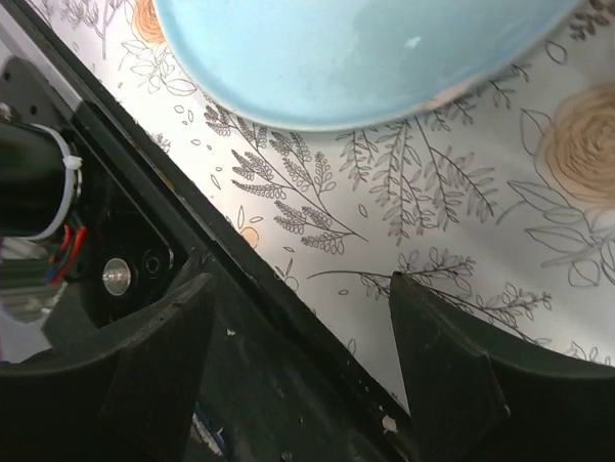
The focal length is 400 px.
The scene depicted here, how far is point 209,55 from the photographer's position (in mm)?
184

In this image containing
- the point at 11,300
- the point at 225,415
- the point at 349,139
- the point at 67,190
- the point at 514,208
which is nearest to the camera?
the point at 514,208

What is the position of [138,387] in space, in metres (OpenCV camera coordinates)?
(-0.035, 0.032, 0.082)

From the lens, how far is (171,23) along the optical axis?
191mm

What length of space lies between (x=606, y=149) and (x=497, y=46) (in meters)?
0.050

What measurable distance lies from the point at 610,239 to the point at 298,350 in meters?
0.121

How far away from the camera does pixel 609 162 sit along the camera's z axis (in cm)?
12.6

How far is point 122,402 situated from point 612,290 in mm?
140

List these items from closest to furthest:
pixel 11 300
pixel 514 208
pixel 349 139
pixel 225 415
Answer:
pixel 514 208 → pixel 349 139 → pixel 225 415 → pixel 11 300

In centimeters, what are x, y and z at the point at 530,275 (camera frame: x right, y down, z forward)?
(7.5, 1.5, 13.4)

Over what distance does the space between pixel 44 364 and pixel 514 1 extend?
17.2cm

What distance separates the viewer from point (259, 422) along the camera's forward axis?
180 mm

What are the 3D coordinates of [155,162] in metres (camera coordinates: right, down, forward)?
(-0.081, -0.037, 0.213)

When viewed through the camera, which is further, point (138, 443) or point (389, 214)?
point (389, 214)

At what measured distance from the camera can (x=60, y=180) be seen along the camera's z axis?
211 millimetres

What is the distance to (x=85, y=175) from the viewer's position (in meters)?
0.220

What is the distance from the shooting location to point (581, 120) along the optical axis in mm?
130

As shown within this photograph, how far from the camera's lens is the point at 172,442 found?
0.333ft

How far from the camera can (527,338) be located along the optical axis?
134 millimetres

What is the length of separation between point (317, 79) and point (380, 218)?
0.207 ft

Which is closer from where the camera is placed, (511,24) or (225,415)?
(511,24)

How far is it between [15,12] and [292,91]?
9.28 inches
